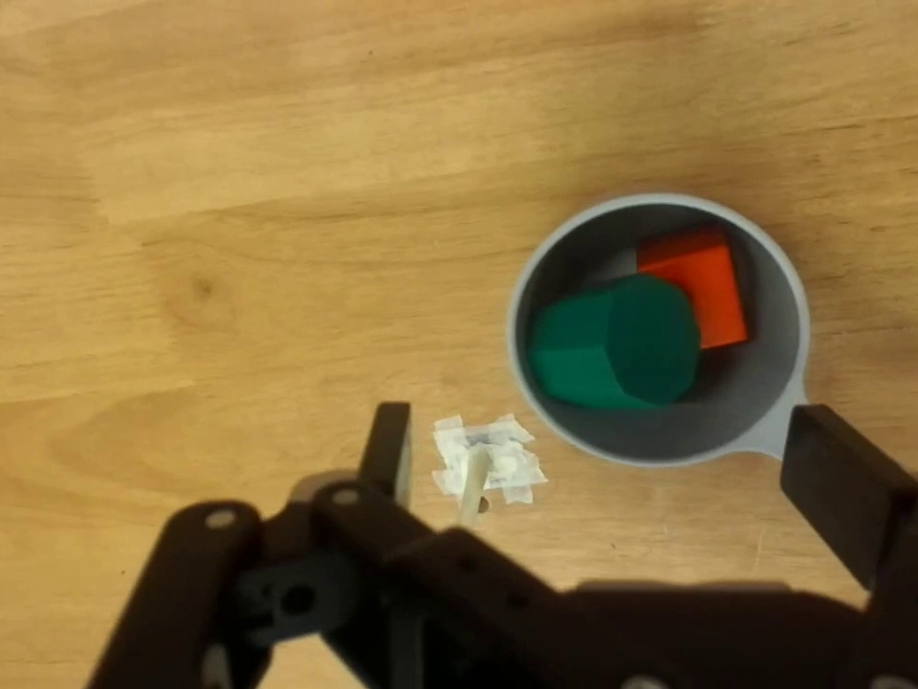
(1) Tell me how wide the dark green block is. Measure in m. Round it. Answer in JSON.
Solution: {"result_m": 0.05}
